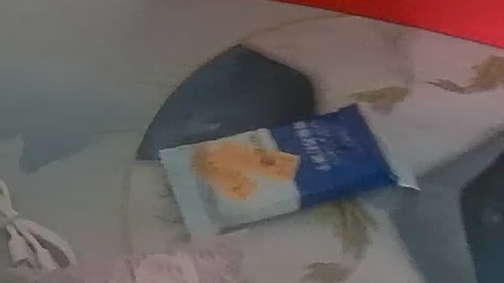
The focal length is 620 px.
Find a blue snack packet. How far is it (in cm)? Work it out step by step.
Position in the image: (263, 174)
Opposite edges: (174, 196), (383, 145)
Size in the image = √((383 − 174)² + (196 − 145)²) = 215 px
Real size ≈ 8.8 cm
Distance = focal length × real size / size in the image = 620 × 8.8 / 215 = 25.4 cm
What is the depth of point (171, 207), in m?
0.251
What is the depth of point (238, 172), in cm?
24.1
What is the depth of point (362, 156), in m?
0.245
